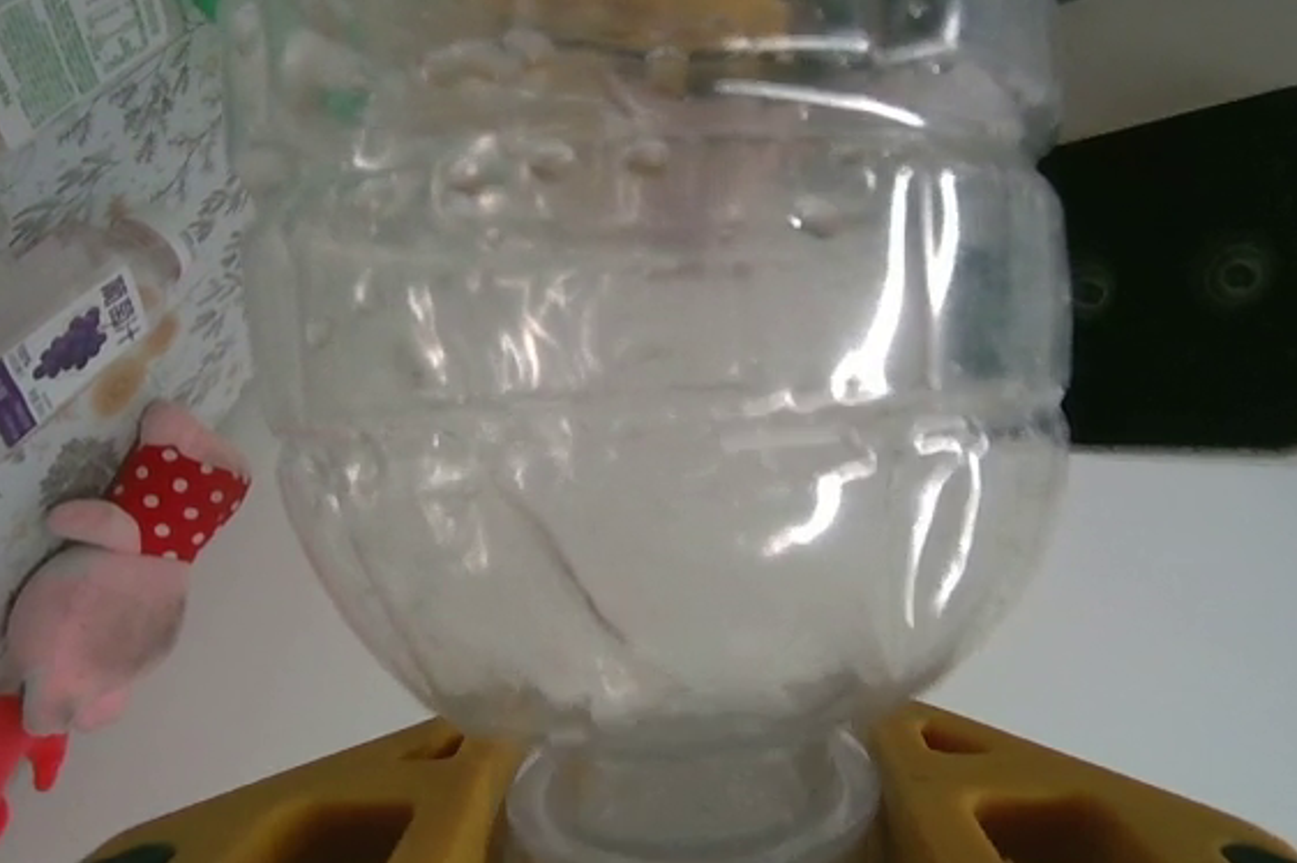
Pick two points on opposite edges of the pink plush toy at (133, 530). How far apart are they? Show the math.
Actual size ≈ 20.3 cm
Edges: (36, 732), (190, 414)
Size in the image = √((190 - 36)² + (732 - 414)²) = 353 px
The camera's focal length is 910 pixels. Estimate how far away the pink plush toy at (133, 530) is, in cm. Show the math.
Distance = focal length × actual size / size in the image = 910 × 20.3 / 353 = 52.3 cm
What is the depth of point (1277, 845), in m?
0.064
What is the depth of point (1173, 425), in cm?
11.1
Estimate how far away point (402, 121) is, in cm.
7.7
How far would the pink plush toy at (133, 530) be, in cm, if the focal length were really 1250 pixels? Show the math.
Distance = focal length × actual size / size in the image = 1250 × 20.3 / 353 = 71.9 cm
